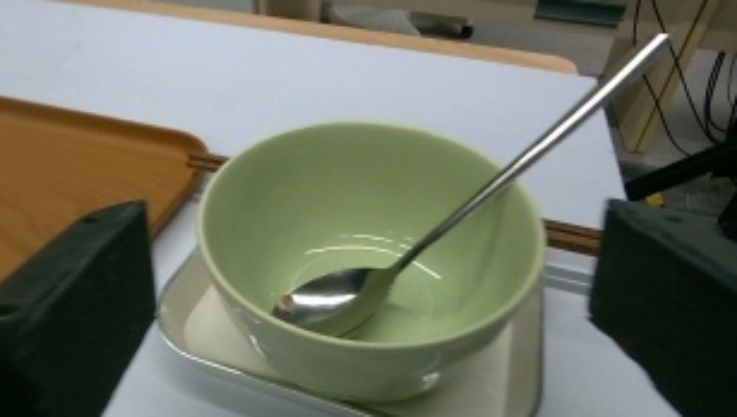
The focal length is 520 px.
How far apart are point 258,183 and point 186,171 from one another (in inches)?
4.24

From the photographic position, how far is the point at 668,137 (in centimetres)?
164.3

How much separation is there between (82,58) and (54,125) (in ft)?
0.413

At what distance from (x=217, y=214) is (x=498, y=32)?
2.116 metres

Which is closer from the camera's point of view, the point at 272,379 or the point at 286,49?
the point at 272,379

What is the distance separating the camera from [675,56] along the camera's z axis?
4.435 ft

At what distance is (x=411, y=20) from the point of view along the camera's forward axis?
204.8 cm

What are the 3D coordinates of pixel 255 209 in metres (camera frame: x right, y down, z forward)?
(-0.047, 0.000, 0.213)

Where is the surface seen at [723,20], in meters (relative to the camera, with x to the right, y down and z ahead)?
(0.828, -0.443, 1.266)

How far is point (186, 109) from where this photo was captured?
14.39 inches

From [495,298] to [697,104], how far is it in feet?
5.273

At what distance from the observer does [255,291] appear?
20.9 centimetres

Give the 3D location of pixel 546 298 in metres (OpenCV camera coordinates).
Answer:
(0.082, 0.042, 0.250)

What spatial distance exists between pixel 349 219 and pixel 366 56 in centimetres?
25.8

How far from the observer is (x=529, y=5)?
1381mm

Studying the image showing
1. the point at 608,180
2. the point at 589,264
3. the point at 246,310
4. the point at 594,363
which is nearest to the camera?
the point at 246,310

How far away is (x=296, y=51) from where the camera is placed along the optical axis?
1.506ft

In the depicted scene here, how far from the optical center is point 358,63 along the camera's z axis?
0.445m

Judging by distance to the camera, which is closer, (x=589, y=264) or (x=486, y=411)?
(x=486, y=411)

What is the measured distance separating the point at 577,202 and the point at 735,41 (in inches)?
50.83

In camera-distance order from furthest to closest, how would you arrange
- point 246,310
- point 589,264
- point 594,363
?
point 589,264 → point 594,363 → point 246,310

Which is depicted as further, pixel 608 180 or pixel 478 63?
pixel 478 63

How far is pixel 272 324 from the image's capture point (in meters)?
0.146
